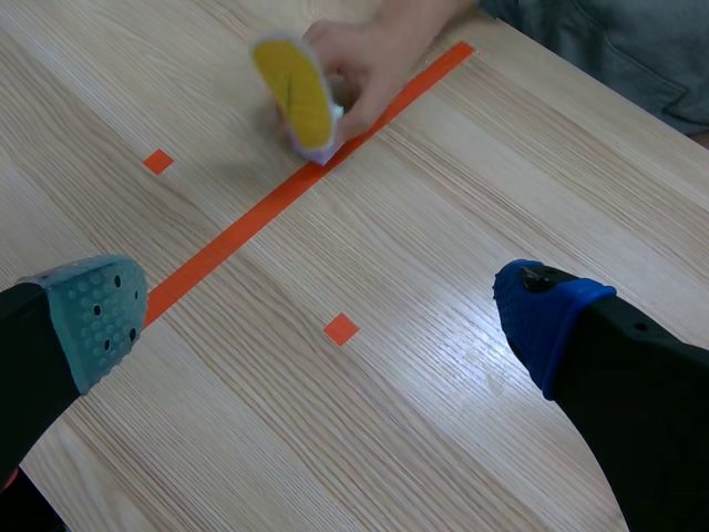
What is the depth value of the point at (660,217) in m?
Around 0.400 m
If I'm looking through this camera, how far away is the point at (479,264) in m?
Around 0.365 m
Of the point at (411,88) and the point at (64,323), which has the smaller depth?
The point at (64,323)
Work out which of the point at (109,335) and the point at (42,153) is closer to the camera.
The point at (109,335)
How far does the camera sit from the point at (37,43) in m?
Around 0.419 m
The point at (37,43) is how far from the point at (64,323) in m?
Around 0.480 m
